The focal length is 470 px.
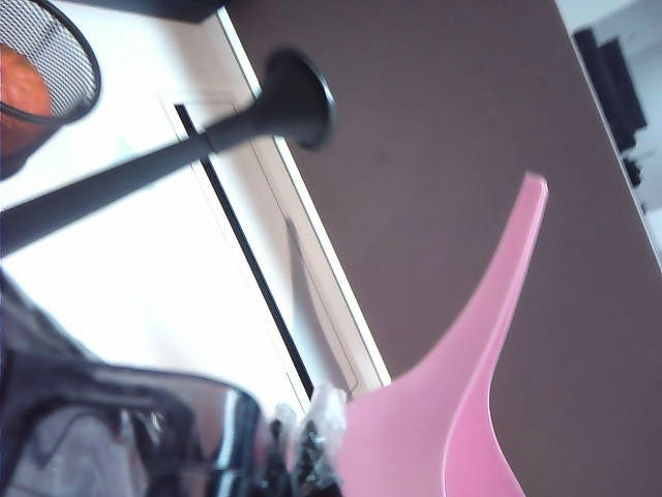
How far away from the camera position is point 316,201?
59.9 centimetres

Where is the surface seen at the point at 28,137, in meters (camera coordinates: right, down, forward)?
(-0.191, -0.068, 0.292)

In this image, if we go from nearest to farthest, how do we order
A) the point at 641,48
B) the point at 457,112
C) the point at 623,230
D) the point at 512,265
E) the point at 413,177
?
the point at 512,265, the point at 623,230, the point at 457,112, the point at 413,177, the point at 641,48

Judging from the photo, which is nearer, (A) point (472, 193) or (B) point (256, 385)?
(B) point (256, 385)

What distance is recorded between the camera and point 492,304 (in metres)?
0.333

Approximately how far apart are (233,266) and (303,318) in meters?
0.111

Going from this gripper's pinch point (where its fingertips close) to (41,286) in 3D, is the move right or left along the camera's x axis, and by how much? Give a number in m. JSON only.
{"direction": "left", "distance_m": 0.197}

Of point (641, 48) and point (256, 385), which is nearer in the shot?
point (256, 385)

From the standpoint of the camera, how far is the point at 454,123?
1.578 ft

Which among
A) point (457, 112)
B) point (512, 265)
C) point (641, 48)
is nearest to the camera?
point (512, 265)

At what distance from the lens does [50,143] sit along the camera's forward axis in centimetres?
36.8

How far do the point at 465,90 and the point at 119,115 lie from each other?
32.9 cm

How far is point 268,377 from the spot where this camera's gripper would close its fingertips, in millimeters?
390

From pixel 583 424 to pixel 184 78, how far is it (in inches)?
22.30

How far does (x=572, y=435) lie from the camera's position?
0.511 meters

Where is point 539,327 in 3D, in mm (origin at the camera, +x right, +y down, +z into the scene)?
(213, 85, 498)

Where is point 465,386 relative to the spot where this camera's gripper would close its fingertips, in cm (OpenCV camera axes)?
(9.8, 5.9, 22.8)

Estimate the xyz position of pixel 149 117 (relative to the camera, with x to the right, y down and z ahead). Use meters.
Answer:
(-0.182, -0.125, 0.458)

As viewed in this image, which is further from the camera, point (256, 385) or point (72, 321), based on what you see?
point (256, 385)

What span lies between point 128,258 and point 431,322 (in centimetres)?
34.3

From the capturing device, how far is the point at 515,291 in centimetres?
33.6

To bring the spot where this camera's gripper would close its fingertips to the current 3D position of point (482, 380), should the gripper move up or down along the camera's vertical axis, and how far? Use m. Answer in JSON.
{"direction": "down", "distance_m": 0.072}

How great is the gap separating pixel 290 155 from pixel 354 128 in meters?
0.105

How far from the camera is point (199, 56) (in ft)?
1.793

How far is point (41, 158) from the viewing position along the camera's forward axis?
359 mm

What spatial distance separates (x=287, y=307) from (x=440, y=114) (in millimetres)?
264

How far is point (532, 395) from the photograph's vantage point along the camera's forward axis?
0.523 meters
